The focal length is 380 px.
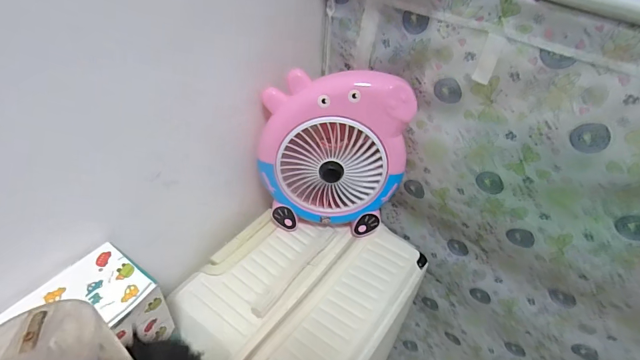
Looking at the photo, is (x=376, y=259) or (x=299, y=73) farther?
(x=376, y=259)

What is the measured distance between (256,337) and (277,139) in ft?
1.00

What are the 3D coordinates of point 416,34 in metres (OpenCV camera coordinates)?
(0.145, -0.219, 0.570)

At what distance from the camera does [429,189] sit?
715mm

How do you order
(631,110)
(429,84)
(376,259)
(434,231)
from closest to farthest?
(631,110) → (429,84) → (376,259) → (434,231)

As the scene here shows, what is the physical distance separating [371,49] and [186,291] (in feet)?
1.62

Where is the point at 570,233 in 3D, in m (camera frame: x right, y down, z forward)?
(0.392, 0.083, 0.592)

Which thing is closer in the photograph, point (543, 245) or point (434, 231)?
point (543, 245)

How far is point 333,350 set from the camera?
56.3 centimetres

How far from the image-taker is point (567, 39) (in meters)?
0.47

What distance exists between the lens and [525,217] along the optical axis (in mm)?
614

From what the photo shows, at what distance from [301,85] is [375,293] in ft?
1.19

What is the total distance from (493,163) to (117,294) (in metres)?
0.56

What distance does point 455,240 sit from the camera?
79.2 cm

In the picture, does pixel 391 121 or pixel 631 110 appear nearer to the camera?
pixel 631 110

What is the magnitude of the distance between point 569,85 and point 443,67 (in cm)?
16.8

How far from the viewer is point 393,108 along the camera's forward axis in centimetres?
58.5

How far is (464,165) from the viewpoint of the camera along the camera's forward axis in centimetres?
63.4

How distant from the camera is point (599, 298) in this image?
2.139 ft

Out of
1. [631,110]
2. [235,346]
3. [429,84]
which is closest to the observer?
[631,110]

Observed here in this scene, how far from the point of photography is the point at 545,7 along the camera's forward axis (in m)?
0.48

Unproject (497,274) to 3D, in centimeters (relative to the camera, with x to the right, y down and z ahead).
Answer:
(35.5, 18.9, 75.9)

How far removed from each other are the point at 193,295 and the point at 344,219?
28.7cm
